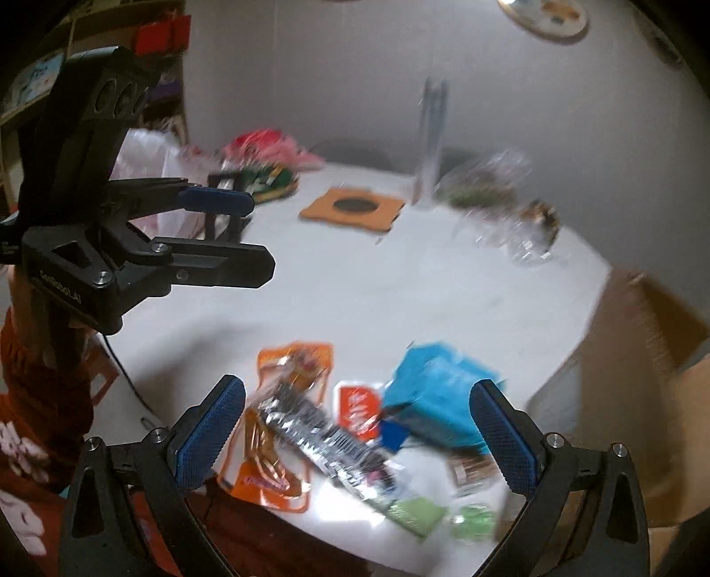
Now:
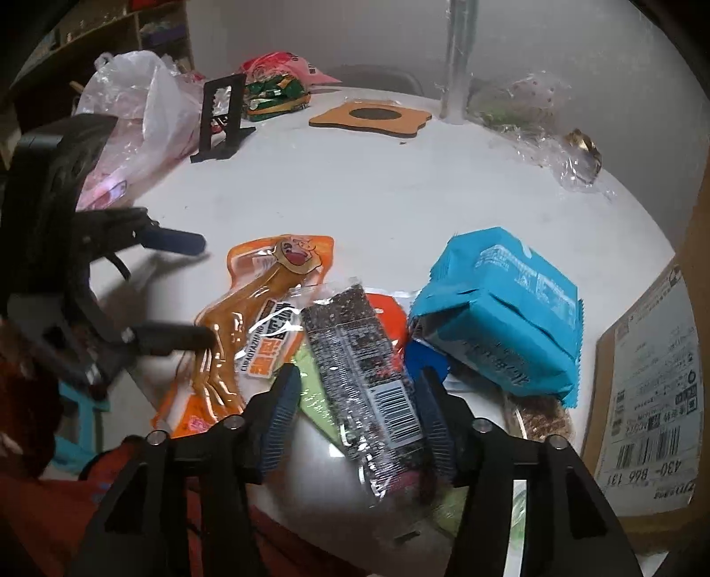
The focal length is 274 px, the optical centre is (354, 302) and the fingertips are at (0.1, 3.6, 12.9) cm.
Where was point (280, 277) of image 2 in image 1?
[298, 382]
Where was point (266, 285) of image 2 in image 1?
[289, 388]
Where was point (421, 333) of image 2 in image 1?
[390, 413]
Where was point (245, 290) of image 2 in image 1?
[274, 390]
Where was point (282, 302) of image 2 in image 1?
[301, 399]
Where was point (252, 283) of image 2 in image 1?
[278, 386]
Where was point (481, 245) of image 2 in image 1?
[426, 356]
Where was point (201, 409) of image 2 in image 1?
[253, 471]
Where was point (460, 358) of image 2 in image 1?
[413, 428]
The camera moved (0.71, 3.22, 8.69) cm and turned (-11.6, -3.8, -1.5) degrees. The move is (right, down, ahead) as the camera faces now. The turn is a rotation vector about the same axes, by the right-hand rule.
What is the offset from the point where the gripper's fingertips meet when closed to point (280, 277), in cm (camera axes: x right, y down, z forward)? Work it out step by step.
Match in image 1: (298, 382)
Lens distortion: too large to triangulate
Depth by eye ~ 17.0 cm
Right of the camera ~ -4.8 cm
Down from the camera ~ -1.6 cm
From the fingertips = (right, down, depth) - fingertips = (-4.8, -1.6, 17.0) - (0.1, 3.6, 12.9) = (-4.9, -5.2, 4.1) cm
If I closed now, would that point be between the fingertips? no
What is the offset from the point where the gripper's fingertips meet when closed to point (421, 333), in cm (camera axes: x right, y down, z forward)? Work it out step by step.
Match in image 1: (390, 413)
Lens distortion: too large to triangulate
Depth by eye ~ 13.5 cm
Right of the camera = (x - centre x) * depth / focal length = (421 - 354) * 13.5 / 274 = 3.3 cm
Down from the camera = (y - centre y) * depth / focal length = (333 - 302) * 13.5 / 274 = 1.5 cm
From the fingertips = (right, down, depth) - fingertips = (3.3, 1.5, 13.5) - (0.1, 3.6, 12.9) = (3.2, -2.1, 0.6) cm
If I closed now, would that point be between the fingertips? no
